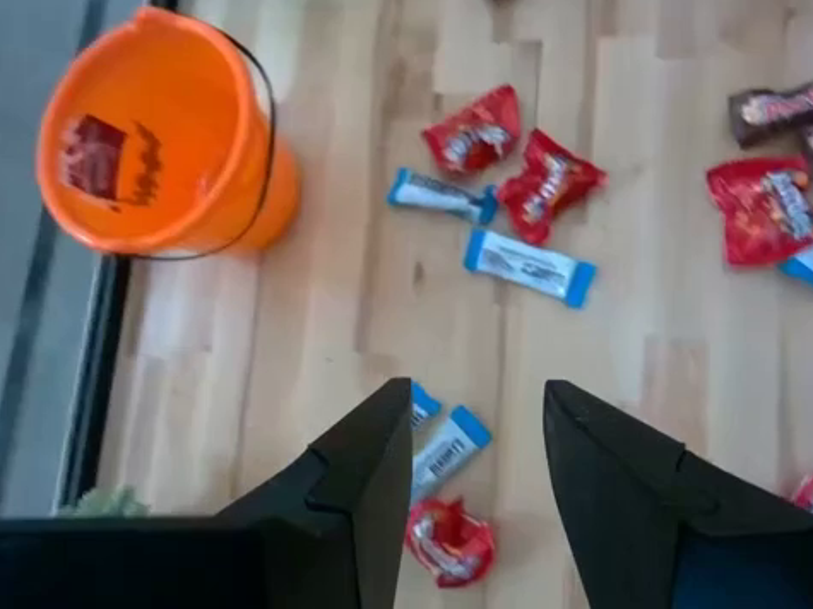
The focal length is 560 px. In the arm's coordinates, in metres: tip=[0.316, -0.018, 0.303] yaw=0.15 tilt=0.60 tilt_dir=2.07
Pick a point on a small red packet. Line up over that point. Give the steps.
Small red packet: at (555, 180)
Going straight down, the gripper lands at: (542, 418)
Error right in the image ≈ 0.018 m
Error up in the image ≈ 0.171 m
Image right, in the arm's axes = (cos(yaw), sin(yaw)) = (cos(0.15), sin(0.15)) = (0.989, 0.149)
Image up, in the arm's axes = (-sin(yaw), cos(yaw)) = (-0.149, 0.989)
Move = error right × image right + error up × image up = 0.018 × (0.989, 0.149) + 0.171 × (-0.149, 0.989) = (-0.008, 0.172) m
Target = tip + move = (0.316, -0.018) + (-0.008, 0.172) = (0.308, 0.154) m
Length of the move = √((-0.008)² + 0.172²) = 0.172 m
Lined up before the move (within 0.02 m)? 0.172 ≥ 0.02, so no
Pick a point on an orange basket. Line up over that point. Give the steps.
Orange basket: at (153, 147)
Going straight down, the gripper lands at: (542, 418)
Error right in the image ≈ -0.304 m
Error up in the image ≈ 0.219 m
Image right, in the arm's axes = (cos(yaw), sin(yaw)) = (cos(0.15), sin(0.15)) = (0.989, 0.149)
Image up, in the arm's axes = (-sin(yaw), cos(yaw)) = (-0.149, 0.989)
Move = error right × image right + error up × image up = -0.304 × (0.989, 0.149) + 0.219 × (-0.149, 0.989) = (-0.333, 0.171) m
Target = tip + move = (0.316, -0.018) + (-0.333, 0.171) = (-0.017, 0.153) m
Length of the move = √((-0.333)² + 0.171²) = 0.374 m
Lined up before the move (within 0.02 m)? 0.374 ≥ 0.02, so no
